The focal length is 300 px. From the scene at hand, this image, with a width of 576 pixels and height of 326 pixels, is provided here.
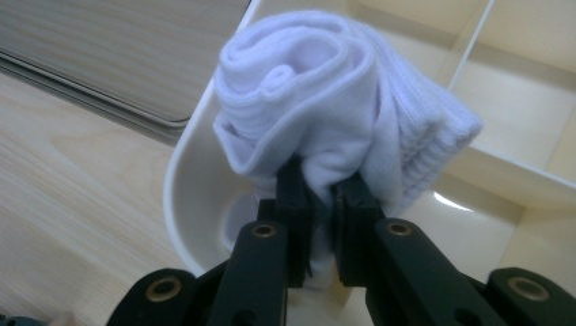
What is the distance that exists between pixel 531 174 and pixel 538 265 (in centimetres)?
3.9

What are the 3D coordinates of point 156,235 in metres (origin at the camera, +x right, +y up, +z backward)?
(-0.075, -0.042, -0.168)

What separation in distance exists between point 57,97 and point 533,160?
27.0cm

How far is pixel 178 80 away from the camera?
173 millimetres

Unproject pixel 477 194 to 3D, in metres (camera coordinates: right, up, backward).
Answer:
(0.087, -0.015, -0.134)

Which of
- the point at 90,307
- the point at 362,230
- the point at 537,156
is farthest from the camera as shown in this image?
the point at 90,307

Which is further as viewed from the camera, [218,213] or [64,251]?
[64,251]

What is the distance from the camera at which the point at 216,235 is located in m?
0.091

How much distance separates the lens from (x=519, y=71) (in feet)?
0.442

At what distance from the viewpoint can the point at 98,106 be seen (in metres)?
0.184

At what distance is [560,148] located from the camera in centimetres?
12.5

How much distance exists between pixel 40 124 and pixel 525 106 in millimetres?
277

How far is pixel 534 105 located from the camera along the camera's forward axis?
0.133 meters

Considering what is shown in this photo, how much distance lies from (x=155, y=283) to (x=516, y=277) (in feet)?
0.225

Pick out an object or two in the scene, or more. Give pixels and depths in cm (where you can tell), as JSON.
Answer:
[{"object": "rolled white sock", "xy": [340, 114]}, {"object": "cream divided box", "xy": [185, 197], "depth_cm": 8.4}]

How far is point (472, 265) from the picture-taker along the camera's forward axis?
0.132 metres

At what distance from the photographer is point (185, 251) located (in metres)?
0.076

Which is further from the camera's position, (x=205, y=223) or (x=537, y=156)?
(x=537, y=156)
